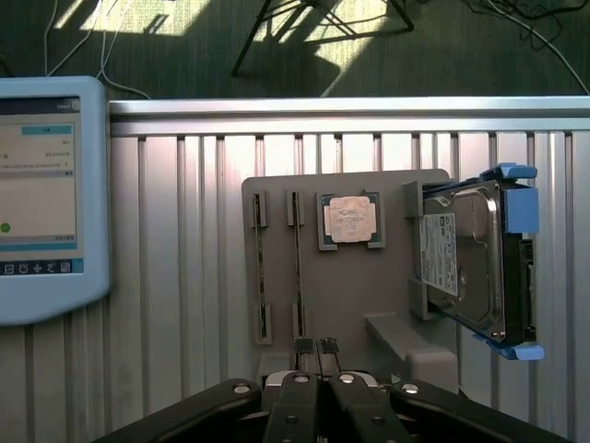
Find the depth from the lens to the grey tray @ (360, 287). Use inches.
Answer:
About 14.2 in
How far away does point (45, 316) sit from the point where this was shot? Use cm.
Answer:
About 32.7 cm
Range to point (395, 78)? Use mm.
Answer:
About 1197 mm
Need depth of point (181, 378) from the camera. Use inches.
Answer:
About 14.4 in
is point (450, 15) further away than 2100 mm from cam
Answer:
Nope
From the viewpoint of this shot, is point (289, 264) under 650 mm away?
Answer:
Yep
